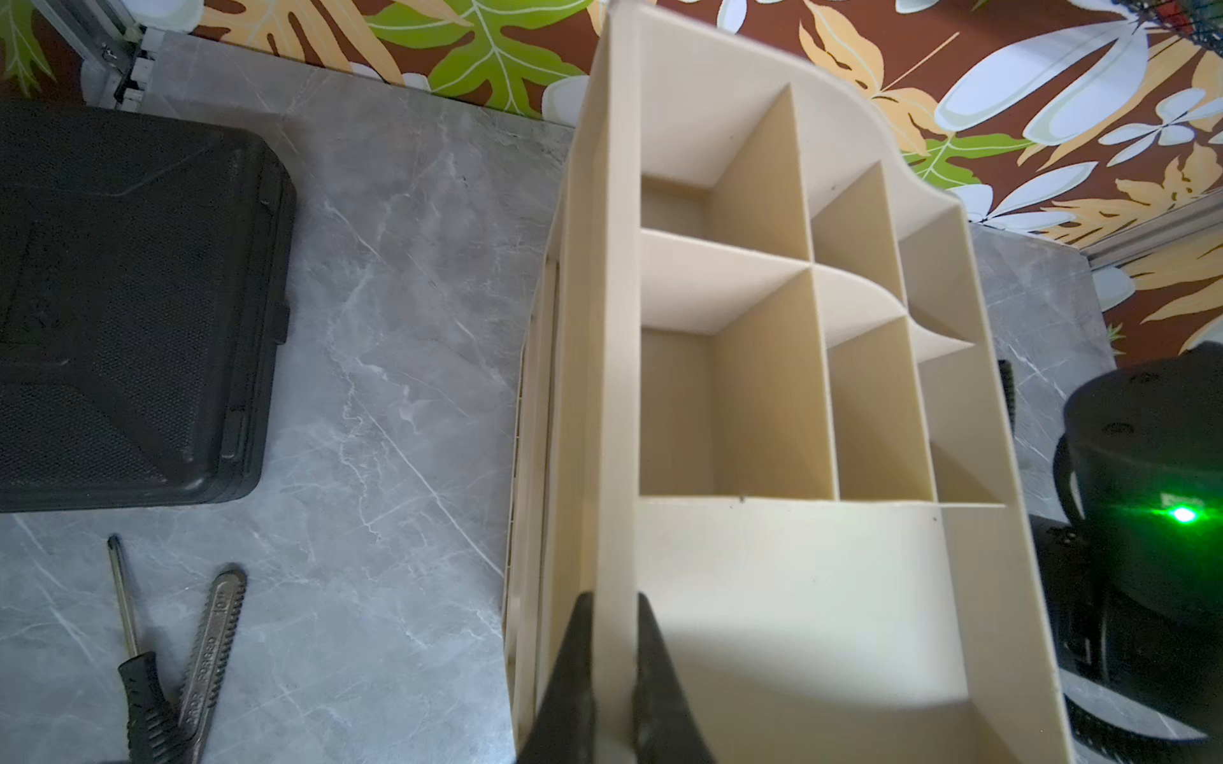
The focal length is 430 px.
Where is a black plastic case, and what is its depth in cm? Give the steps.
Position in the image: (146, 208)
Edges: (147, 116), (147, 505)
Span in the image = 505 - 116 = 389 px
Actual span: about 22.9 cm
Depth = focal length * actual span / span in the image = 430 * 22.9 / 389 = 25.3 cm
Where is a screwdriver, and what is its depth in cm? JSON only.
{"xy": [155, 738], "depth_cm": 24.2}
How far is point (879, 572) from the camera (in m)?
0.154
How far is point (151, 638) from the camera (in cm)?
26.6
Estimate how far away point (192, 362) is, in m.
0.252
